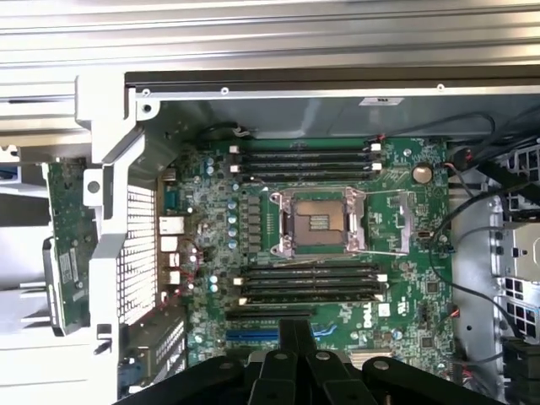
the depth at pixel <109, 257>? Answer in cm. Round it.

~20 cm

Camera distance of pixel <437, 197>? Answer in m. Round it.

~0.36 m

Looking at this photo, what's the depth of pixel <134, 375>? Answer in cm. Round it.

~23 cm

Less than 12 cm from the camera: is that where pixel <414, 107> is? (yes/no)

no

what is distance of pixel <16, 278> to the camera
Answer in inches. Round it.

~14 in

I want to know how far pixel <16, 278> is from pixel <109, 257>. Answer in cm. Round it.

~25 cm

